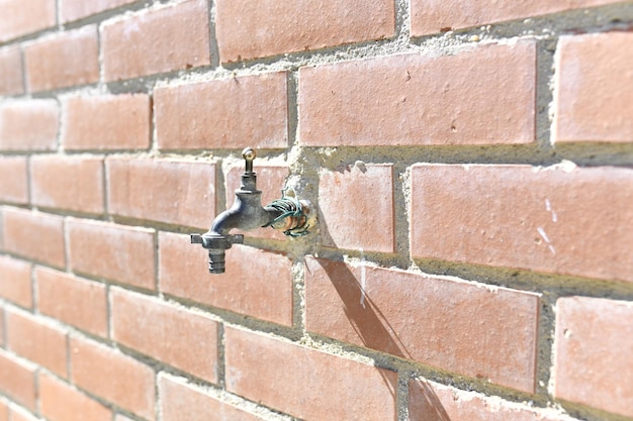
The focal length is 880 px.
Estimate the true distance between the metal faucet at x=244, y=218 and the red brick at x=422, y=98. In meters, please.
0.161 m
I want to know how far the red brick at x=422, y=98 is from the camera. In meters, please.
0.652 m
Which object, pixel x=436, y=36 or pixel x=235, y=57, has more distance to the camera?
Pixel x=235, y=57
Report the depth value at the metal faucet. In meters, please.
0.671 m
pixel x=187, y=40 further than 0.3 m from cam
(yes/no)
Yes
How distant is pixel x=431, y=51 from pixel x=436, y=36 in meters?
0.012 m
what is distance of pixel x=431, y=51 to the camera
In meters, please.
0.647 m
